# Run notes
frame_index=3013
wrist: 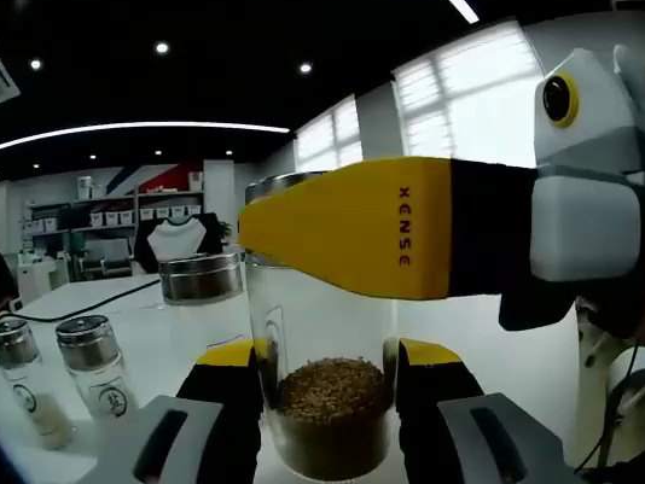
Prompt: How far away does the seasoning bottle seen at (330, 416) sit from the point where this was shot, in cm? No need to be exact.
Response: around 7 cm

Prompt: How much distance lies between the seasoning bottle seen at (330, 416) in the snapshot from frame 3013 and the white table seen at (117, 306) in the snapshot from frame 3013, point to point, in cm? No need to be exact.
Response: around 59 cm

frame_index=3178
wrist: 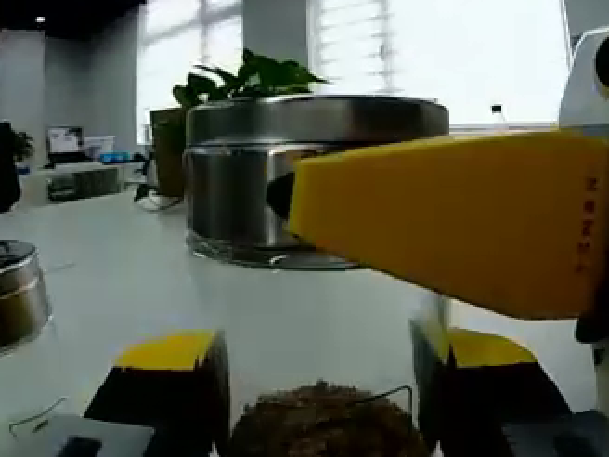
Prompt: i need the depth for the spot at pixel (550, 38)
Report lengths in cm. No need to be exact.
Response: around 165 cm

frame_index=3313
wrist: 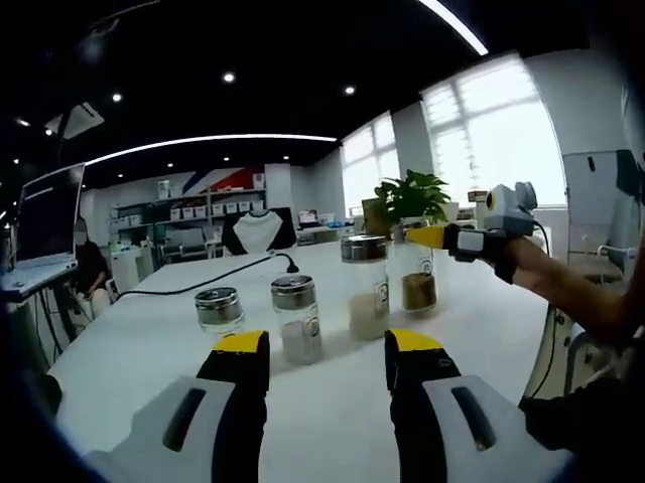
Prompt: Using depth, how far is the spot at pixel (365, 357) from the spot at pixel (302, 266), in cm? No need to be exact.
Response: around 51 cm

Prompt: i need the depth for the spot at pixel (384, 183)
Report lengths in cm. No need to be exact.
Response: around 102 cm

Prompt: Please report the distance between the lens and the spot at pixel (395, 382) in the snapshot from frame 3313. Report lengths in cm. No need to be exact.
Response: around 7 cm

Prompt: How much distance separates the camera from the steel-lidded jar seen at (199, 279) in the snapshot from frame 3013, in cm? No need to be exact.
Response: around 13 cm

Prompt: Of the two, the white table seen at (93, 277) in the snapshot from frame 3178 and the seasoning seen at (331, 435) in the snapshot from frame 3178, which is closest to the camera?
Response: the seasoning

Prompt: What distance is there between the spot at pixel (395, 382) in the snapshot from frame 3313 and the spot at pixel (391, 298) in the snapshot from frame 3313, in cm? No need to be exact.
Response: around 30 cm

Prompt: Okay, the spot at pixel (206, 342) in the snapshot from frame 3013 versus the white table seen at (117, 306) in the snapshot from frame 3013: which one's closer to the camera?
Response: the spot at pixel (206, 342) in the snapshot from frame 3013

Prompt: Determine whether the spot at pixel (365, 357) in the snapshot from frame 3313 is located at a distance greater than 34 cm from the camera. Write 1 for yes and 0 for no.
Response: 0

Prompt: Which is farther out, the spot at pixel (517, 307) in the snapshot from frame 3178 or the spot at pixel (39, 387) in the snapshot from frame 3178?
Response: the spot at pixel (39, 387) in the snapshot from frame 3178

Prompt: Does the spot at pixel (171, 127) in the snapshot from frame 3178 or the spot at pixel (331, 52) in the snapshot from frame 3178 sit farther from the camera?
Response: the spot at pixel (331, 52) in the snapshot from frame 3178

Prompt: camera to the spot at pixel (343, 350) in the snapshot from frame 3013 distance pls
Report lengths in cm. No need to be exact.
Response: around 8 cm

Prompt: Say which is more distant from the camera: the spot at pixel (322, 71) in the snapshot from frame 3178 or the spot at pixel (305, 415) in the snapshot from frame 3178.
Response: the spot at pixel (322, 71) in the snapshot from frame 3178

